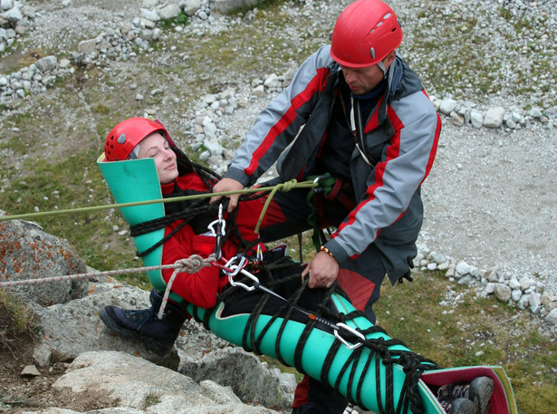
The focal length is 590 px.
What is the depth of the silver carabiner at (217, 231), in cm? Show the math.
Opposite edges: (219, 203), (219, 260)
True size ≈ 37.8 cm
Apparent size = 260 - 203 = 57 px
Depth = focal length · true size / apparent size = 590 · 37.8 / 57 = 391.3 cm
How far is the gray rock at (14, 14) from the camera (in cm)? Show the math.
Opposite edges: (6, 19), (21, 9)
True size ≈ 31.7 cm
Apparent size = √((21 - 6)² + (19 - 9)²) = 18 px
Depth = focal length · true size / apparent size = 590 · 31.7 / 18 = 1039.1 cm
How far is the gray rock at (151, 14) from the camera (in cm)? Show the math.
Opposite edges: (140, 12), (160, 18)
True size ≈ 38.5 cm
Apparent size = √((160 - 140)² + (18 - 12)²) = 21 px
Depth = focal length · true size / apparent size = 590 · 38.5 / 21 = 1081.7 cm
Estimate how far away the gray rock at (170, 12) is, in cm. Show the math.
Opposite edges: (158, 15), (180, 8)
True size ≈ 41.1 cm
Apparent size = √((180 - 158)² + (15 - 8)²) = 23 px
Depth = focal length · true size / apparent size = 590 · 41.1 / 23 = 1054.3 cm
